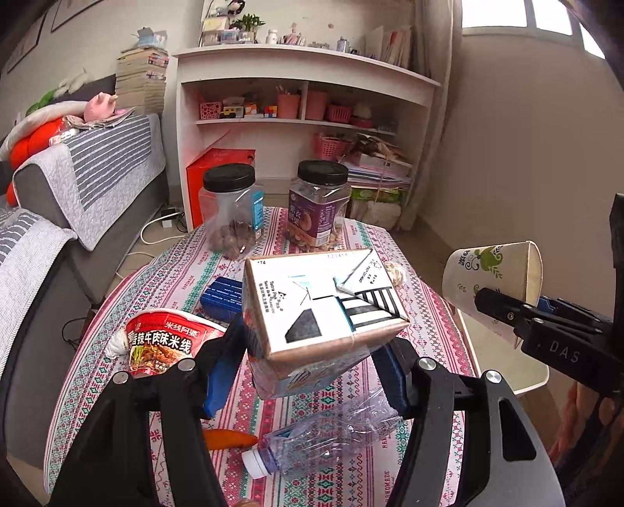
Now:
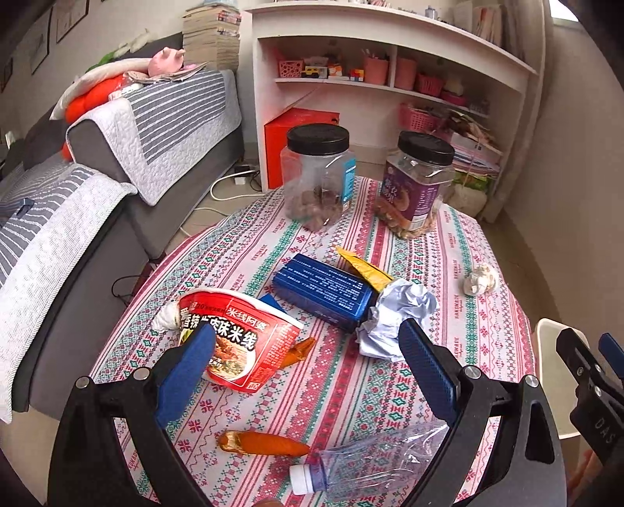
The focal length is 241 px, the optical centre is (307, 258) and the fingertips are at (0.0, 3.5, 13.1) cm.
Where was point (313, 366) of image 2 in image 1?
[245, 368]
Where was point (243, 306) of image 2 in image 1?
[178, 319]
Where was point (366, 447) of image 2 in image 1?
[308, 430]
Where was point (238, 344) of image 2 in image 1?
[177, 350]
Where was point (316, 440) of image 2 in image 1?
[261, 431]
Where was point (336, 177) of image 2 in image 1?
[246, 209]
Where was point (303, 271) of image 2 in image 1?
[224, 289]
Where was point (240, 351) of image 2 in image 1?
[179, 355]
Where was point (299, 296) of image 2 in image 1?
[223, 310]
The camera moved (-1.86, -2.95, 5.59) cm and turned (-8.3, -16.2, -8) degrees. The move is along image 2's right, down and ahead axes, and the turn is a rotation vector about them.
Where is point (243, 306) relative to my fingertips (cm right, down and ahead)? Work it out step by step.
In image 1: (178, 319)
Lens distortion: too large to triangulate
Depth: about 21.7 cm
Right of the camera: about -5.9 cm
Down from the camera: about 4.6 cm
From the fingertips = (right, down, depth) - fingertips = (-5.9, 4.6, 21.7) - (0.0, 3.5, 13.1) = (-5.9, 1.1, 8.6) cm
Between the fingers? no
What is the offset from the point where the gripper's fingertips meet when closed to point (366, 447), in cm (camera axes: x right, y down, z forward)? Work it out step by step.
In image 1: (308, 430)
Lens distortion: too large to triangulate
Depth: about 16.9 cm
Right of the camera: about 5.6 cm
Down from the camera: about 17.9 cm
From the fingertips = (right, down, depth) - fingertips = (5.6, 17.9, 16.9) - (0.0, 3.5, 13.1) = (5.6, 14.4, 3.8) cm
Between the fingers? no
